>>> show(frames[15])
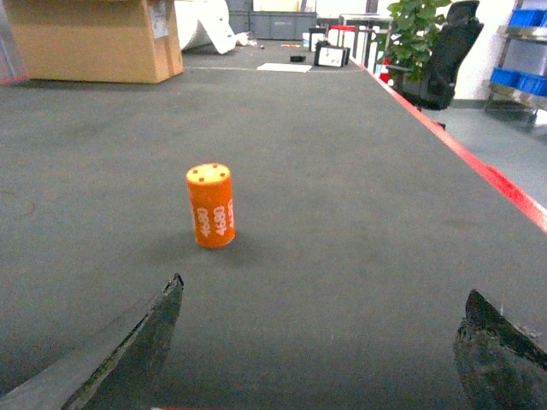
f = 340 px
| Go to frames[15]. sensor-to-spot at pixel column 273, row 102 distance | 96.7 cm |
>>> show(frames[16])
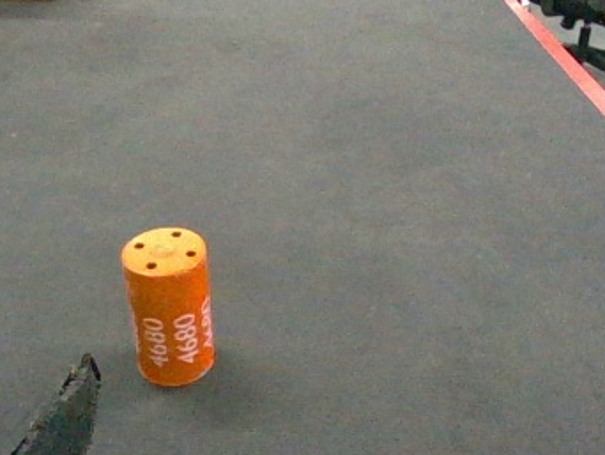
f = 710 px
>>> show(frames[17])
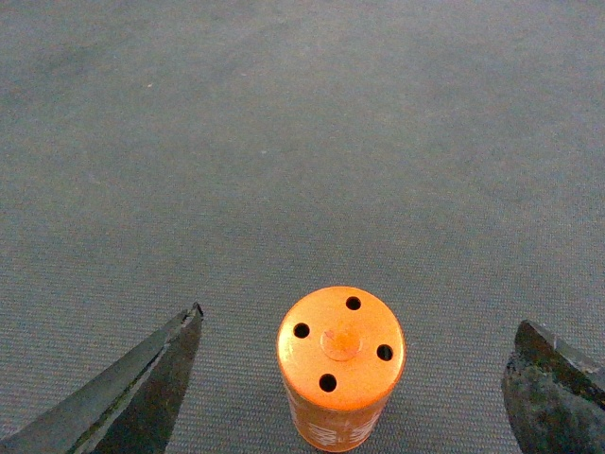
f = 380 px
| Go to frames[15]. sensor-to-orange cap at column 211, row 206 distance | 34.7 cm |
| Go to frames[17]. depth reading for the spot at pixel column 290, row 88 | 41.4 cm |
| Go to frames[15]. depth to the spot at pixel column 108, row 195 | 47.7 cm |
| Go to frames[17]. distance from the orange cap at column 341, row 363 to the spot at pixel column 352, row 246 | 14.1 cm |
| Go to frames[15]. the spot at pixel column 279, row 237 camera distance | 39.6 cm |
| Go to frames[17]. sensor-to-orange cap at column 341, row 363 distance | 12.6 cm |
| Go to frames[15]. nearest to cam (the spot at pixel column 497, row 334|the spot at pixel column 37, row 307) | The spot at pixel column 497, row 334 |
